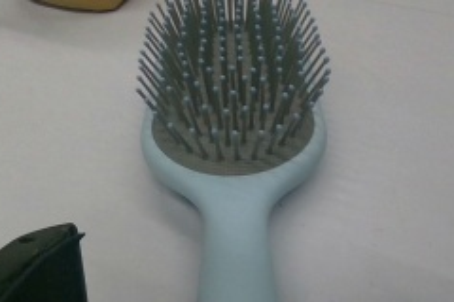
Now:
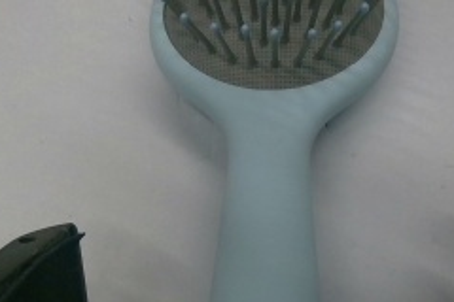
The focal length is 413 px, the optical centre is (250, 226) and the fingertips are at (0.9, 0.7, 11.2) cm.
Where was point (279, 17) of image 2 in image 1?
[238, 126]
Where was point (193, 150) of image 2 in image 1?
[175, 228]
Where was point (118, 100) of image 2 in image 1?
[112, 193]
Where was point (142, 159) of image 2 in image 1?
[132, 236]
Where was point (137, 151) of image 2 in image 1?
[128, 231]
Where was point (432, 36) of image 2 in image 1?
[354, 141]
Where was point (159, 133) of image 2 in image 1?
[147, 216]
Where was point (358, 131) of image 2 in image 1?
[304, 208]
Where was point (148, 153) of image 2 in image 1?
[137, 232]
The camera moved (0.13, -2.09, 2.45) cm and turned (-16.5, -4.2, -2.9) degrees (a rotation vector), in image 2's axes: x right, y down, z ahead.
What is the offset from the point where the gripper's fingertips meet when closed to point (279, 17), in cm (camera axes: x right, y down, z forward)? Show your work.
In image 1: (238, 126)
Lens distortion: small, but the point shifts too little to triangulate reliably
Estimated depth ≈ 11.0 cm
Right of the camera = (x − centre x) × depth / focal length = (279 − 250) × 11.0 / 413 = 0.8 cm
Down from the camera = (y − centre y) × depth / focal length = (17 − 226) × 11.0 / 413 = -5.6 cm
From the fingertips = (right, down, depth) − fingertips = (0.8, -5.6, 11.0) − (0.9, 0.7, 11.2) = (-0.1, -6.3, -0.2) cm
Between the fingers? no
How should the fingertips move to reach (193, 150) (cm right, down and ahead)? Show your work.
In image 1: (175, 228)
Lens distortion: small
Without the rotation = (175, 228) rotated by (16.5, 4.2, 2.9) degrees = (207, 103)
Shift in y = 103 − 150 = -47 px
Pixels from centre = 103 − 226 = -123 px
Depth = (focal length × move down − pixels from centre × move ahead) / shift = (413 × (-2.09) − (-123) × 2.45) / (-47) = (-863.17 − (-301.35)) / (-47) = -561.82 / (-47) = 12.0 cm
Right of the camera = (x − centre x) × depth / focal length = (193 − 250) × 12.0 / 413 = -1.7 cm
Down from the camera = (y − centre y) × depth / focal length = (150 − 226) × 12.0 / 413 = -2.2 cm
From the fingertips = (right, down, depth) − fingertips = (-1.7, -2.2, 12.0) − (0.9, 0.7, 11.2) = (-2.6, -2.9, 0.8) cm
Between the fingers? no
